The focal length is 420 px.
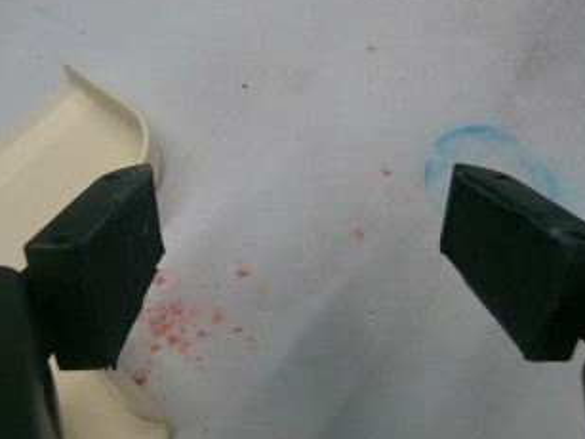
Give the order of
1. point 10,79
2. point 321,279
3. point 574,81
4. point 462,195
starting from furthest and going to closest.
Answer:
point 10,79, point 574,81, point 321,279, point 462,195

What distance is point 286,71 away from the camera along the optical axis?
202 millimetres

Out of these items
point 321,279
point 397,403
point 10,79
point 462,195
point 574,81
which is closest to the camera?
point 462,195

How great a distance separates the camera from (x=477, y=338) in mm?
132

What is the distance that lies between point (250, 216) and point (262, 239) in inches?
0.46

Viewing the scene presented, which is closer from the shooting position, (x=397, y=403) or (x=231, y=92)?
(x=397, y=403)

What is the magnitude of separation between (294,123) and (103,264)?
4.90 inches

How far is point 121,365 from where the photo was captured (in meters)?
0.145

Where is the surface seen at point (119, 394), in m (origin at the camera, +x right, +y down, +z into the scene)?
(-0.059, 0.059, 0.138)

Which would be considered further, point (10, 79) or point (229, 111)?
point (10, 79)

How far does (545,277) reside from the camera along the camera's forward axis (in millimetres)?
77

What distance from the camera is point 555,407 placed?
0.394ft

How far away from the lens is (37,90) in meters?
0.227

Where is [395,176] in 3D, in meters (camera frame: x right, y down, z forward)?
(0.040, -0.017, 0.164)

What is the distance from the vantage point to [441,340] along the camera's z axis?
133 millimetres

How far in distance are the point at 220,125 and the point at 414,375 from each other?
0.133m

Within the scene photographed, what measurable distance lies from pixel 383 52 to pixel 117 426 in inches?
7.47

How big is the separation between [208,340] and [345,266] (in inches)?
2.17

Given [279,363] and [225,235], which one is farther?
[225,235]

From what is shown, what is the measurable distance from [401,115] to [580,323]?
0.119m

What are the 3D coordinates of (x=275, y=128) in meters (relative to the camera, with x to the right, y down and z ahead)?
(-0.008, -0.041, 0.186)

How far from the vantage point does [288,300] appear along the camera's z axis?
5.78 inches

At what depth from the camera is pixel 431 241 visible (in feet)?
0.489
